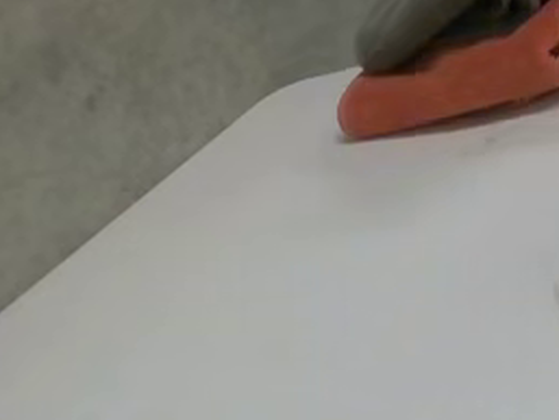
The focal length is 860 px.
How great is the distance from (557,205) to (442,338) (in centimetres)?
11.2

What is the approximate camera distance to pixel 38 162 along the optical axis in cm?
77.1

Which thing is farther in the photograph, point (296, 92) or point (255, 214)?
point (296, 92)

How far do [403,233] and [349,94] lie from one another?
0.195 m

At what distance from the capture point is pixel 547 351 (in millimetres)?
370

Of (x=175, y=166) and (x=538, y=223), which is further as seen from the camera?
(x=175, y=166)

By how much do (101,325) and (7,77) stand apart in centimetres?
27.3

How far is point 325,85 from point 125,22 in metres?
0.219

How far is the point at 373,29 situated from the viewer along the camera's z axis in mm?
678

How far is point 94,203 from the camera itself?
2.662ft

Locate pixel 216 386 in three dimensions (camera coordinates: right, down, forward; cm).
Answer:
(-3.3, 9.1, 46.3)

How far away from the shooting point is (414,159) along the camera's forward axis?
1.989ft

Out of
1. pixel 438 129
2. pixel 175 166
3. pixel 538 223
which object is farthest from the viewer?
pixel 175 166

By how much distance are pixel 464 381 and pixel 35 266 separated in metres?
0.487

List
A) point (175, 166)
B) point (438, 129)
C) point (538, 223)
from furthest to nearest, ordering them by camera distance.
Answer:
point (175, 166) > point (438, 129) > point (538, 223)

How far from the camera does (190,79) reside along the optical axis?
907mm

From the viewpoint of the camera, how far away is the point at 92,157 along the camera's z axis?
81.3 centimetres

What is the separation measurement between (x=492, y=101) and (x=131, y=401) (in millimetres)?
304

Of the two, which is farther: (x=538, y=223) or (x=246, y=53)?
(x=246, y=53)

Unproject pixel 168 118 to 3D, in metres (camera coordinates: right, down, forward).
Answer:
(-0.115, -0.096, 0.882)

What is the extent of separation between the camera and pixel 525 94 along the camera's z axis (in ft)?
1.876

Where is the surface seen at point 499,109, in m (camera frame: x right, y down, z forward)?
(0.159, -0.073, 0.615)

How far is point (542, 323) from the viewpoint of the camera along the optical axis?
1.269ft
